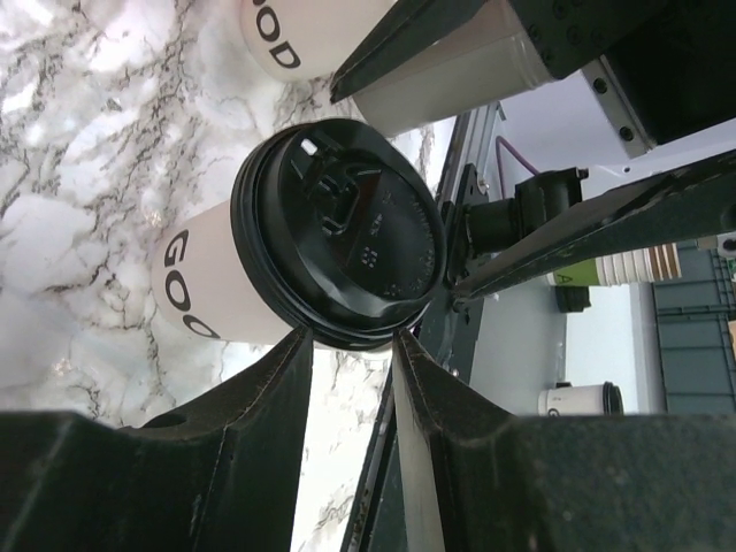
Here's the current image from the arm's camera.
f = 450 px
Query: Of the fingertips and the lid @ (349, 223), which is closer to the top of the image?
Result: The lid @ (349, 223)
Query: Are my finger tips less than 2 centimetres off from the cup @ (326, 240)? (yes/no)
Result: No
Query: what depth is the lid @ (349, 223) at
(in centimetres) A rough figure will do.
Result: 16 centimetres
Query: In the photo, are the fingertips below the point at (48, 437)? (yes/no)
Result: No
